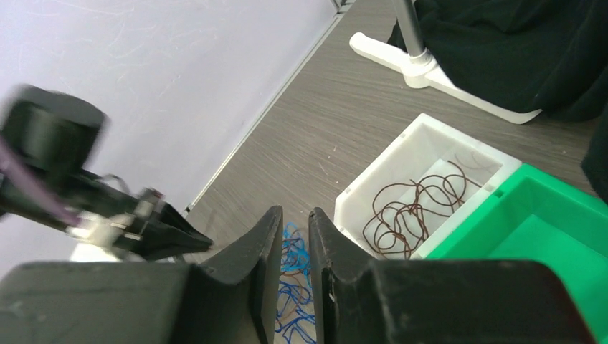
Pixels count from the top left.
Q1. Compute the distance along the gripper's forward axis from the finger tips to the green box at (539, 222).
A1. 0.075 m

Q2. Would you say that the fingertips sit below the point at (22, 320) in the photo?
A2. no

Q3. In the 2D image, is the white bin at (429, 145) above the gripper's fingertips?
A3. yes

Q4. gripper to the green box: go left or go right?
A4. right

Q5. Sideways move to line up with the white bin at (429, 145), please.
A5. right by 0.159 m

